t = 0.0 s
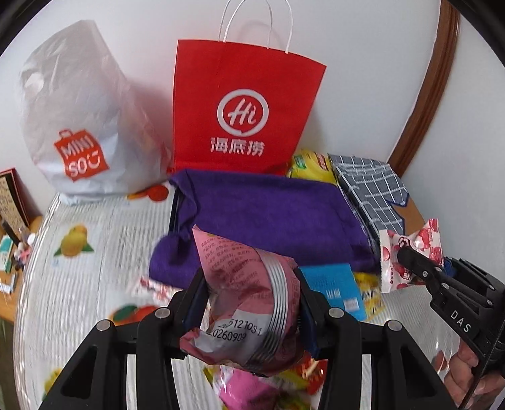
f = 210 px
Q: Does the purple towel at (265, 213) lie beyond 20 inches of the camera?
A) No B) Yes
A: A
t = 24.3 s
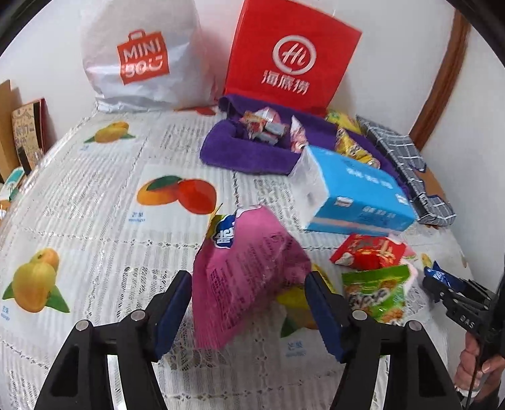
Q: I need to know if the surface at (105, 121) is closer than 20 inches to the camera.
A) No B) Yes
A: B
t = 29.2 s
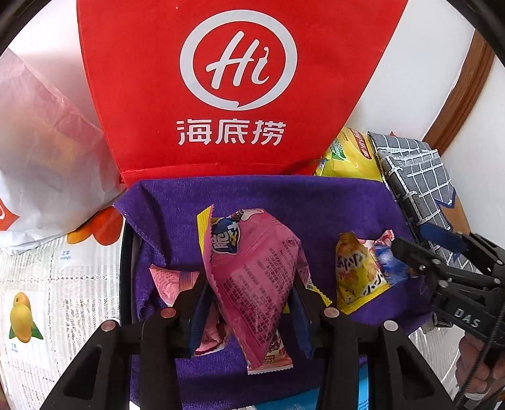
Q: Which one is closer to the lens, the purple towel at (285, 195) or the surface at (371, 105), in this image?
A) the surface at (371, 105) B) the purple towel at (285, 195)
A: B
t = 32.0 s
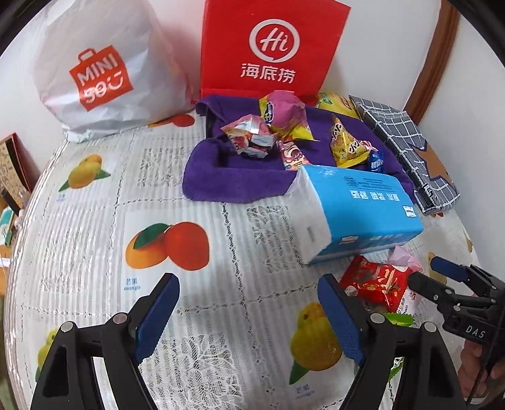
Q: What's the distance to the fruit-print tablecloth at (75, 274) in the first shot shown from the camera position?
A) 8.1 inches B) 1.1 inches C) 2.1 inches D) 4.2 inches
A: A
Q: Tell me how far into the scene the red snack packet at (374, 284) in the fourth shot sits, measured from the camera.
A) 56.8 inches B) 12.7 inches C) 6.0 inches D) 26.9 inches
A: C
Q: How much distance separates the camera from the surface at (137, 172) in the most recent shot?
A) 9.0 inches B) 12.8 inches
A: A
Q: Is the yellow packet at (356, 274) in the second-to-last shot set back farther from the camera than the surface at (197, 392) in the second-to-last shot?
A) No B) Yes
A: B
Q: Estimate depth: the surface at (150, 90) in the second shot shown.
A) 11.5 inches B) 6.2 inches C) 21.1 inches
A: A
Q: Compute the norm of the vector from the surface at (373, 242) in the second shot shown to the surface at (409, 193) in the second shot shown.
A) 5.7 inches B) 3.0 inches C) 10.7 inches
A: C
